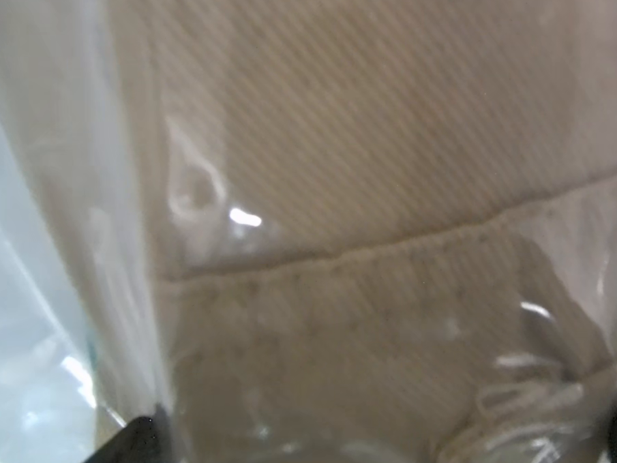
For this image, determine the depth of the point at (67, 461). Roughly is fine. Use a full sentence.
From the viewpoint of this photo, the point at (67, 461) is 12 centimeters away.
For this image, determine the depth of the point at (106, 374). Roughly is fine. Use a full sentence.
From the viewpoint of this photo, the point at (106, 374) is 11 centimeters away.
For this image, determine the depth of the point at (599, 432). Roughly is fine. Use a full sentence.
From the viewpoint of this photo, the point at (599, 432) is 10 centimeters away.
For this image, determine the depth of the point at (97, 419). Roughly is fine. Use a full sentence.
From the viewpoint of this photo, the point at (97, 419) is 11 centimeters away.
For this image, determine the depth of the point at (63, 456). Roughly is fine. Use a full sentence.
From the viewpoint of this photo, the point at (63, 456) is 12 centimeters away.
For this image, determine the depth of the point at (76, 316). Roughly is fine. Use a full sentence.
From the viewpoint of this photo, the point at (76, 316) is 11 centimeters away.
